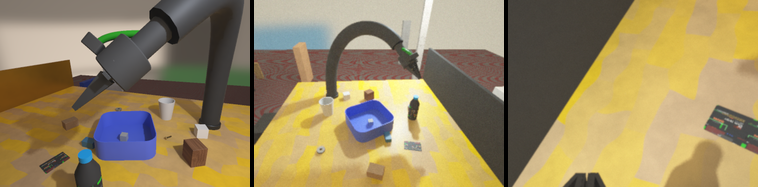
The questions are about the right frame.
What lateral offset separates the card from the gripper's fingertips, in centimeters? right: 21.0 centimeters
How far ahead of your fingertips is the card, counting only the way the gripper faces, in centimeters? about 25.9 centimeters
